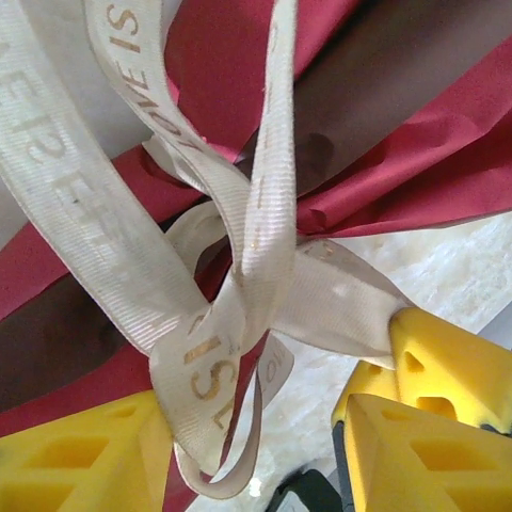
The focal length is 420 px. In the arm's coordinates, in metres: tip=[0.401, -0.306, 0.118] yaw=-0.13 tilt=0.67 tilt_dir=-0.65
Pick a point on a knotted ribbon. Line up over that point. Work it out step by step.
Knotted ribbon: at (241, 267)
Spot straight below the gripper: (106, 198)
Error right in the picture ~ 0.008 m
Error up in the picture ~ 0.027 m, after correcting for the viewing angle (in raw pixels, the point is below the landing spot)
Picture right, in the arm's axes = (cos(yaw), sin(yaw)) = (cos(-0.13), sin(-0.13)) = (0.992, -0.130)
Picture up, in the arm's axes = (-sin(yaw), cos(yaw)) = (0.130, 0.992)
Move = error right * picture right + error up * picture up = 0.008 * (0.992, -0.130) + 0.027 * (0.130, 0.992) = (0.011, 0.026) m
Goal = tip + move = (0.401, -0.306) + (0.011, 0.026) = (0.412, -0.280) m
Length of the move = sqrt(0.011**2 + 0.026**2) = 0.028 m
Lined up to begin with (within 0.02 m)? 0.028 >= 0.02, so no
